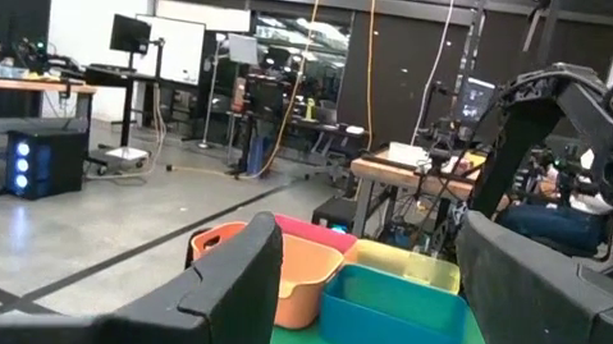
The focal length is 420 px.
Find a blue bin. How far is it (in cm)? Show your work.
Pixel: (393, 319)
Endpoints: (321, 297), (461, 343)
Apparent size = √((461 − 321)² + (343 − 297)²) = 147 px
True size ≈ 18.5 cm
Distance = focal length × true size ÷ apparent size = 420 × 18.5 ÷ 147 = 52.9 cm
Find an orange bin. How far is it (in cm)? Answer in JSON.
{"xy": [314, 261], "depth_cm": 68.6}
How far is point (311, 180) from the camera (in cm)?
543.0
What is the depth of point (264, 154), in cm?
531.5
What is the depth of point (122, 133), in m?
4.926
